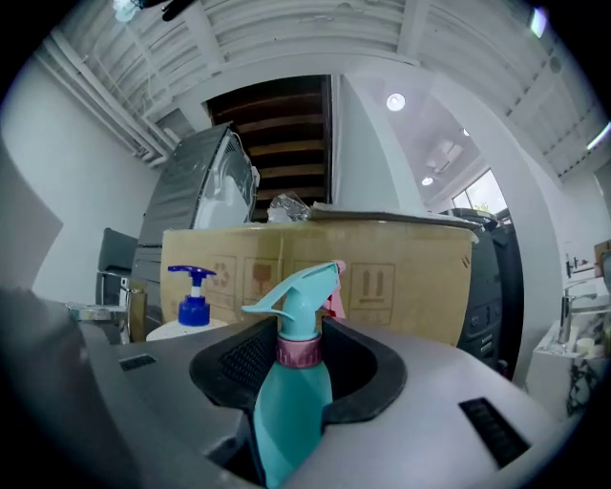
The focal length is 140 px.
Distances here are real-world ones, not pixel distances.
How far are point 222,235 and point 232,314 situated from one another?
10.1 centimetres

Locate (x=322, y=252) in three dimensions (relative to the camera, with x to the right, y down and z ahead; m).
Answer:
(0.017, 0.009, 0.147)

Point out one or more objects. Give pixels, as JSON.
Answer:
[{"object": "teal spray bottle", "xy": [292, 402]}]

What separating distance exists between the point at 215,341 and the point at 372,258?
0.471 feet

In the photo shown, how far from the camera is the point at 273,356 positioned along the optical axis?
93 mm

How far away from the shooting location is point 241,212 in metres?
0.855

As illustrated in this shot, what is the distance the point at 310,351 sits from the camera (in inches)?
3.39

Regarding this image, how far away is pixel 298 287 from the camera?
96 millimetres

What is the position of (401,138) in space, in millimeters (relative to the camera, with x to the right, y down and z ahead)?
(1235, -1367, 1400)

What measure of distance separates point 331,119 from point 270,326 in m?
1.844

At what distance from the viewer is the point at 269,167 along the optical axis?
164.9 cm

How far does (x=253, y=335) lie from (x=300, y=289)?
0.137 ft

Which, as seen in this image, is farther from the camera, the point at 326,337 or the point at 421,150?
the point at 421,150

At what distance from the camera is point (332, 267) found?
0.114 m

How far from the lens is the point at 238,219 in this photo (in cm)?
82.4

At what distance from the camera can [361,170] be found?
775 mm

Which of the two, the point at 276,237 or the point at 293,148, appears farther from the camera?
the point at 293,148

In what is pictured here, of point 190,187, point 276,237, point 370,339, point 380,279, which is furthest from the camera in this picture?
point 190,187
